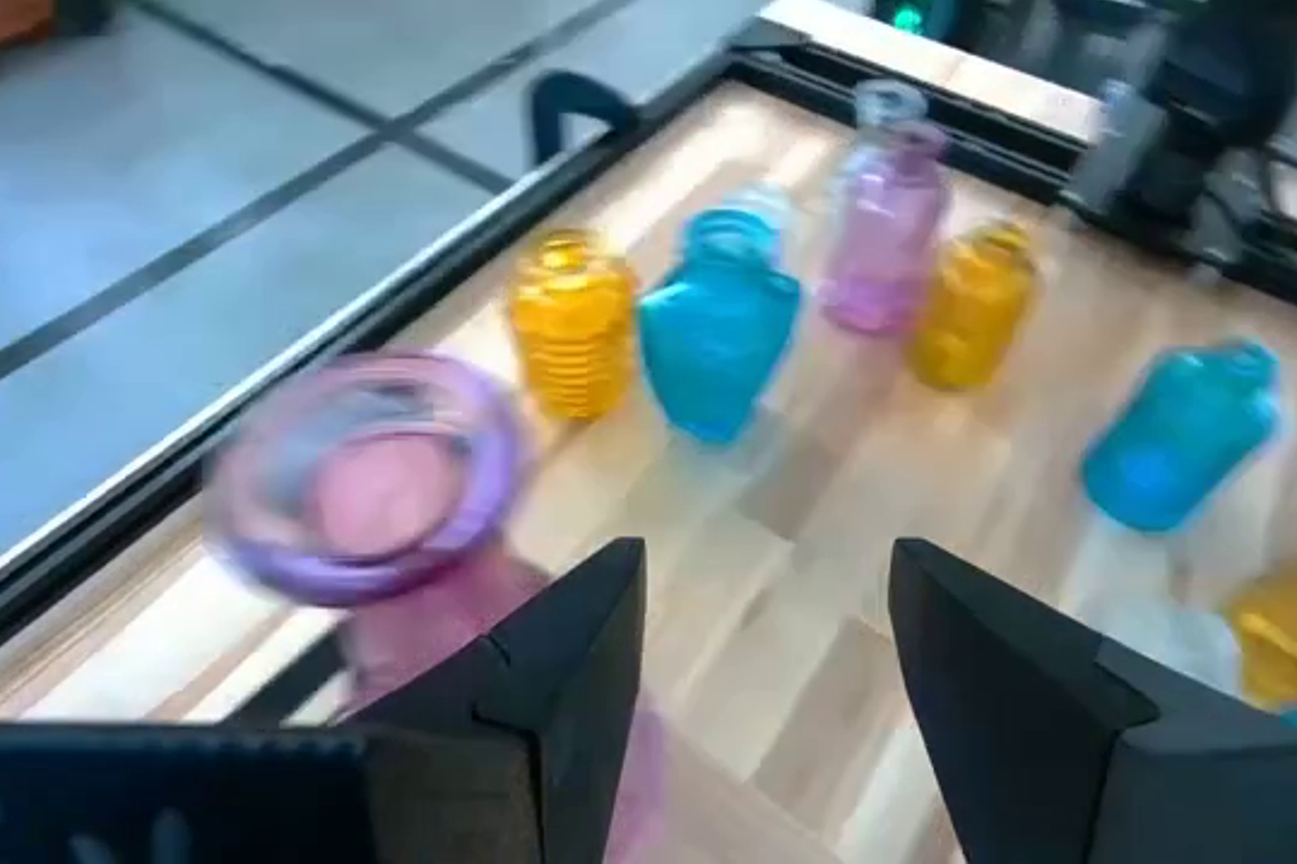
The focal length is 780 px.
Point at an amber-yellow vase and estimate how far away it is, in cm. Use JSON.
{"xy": [571, 297], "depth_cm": 39.4}
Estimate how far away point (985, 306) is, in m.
0.44
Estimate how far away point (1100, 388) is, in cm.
50.0
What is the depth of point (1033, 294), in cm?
44.5
